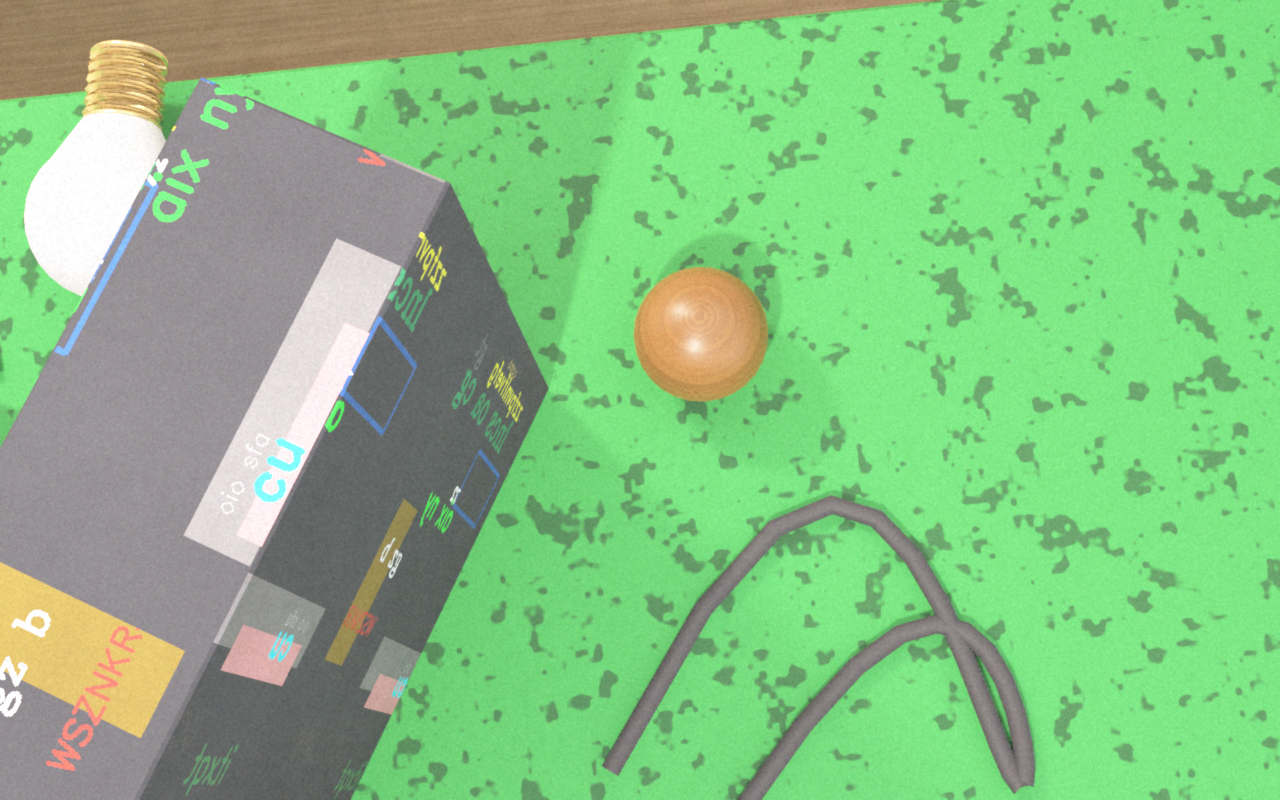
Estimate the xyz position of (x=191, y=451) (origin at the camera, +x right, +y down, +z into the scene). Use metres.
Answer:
(-0.096, 0.011, 0.378)

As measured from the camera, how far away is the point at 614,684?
55.8 cm

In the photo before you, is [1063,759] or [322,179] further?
[1063,759]

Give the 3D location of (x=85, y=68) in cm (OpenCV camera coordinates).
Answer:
(-36.6, -21.9, 116.4)

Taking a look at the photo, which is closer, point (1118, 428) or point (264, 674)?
point (264, 674)

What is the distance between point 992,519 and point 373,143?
0.244 m

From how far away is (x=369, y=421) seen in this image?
406mm

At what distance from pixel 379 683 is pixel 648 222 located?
0.178 m

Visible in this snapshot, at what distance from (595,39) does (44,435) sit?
0.287m

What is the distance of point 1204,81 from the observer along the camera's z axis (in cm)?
59.2

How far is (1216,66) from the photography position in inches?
23.33

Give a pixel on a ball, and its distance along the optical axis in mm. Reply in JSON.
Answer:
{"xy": [701, 334], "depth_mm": 539}

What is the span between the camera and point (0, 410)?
591mm

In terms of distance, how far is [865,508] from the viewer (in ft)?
1.839

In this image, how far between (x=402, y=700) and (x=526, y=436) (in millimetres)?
94

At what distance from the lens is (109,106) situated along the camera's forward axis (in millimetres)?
573

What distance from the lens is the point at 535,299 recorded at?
58.9 centimetres

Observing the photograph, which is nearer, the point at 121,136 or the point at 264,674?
the point at 264,674
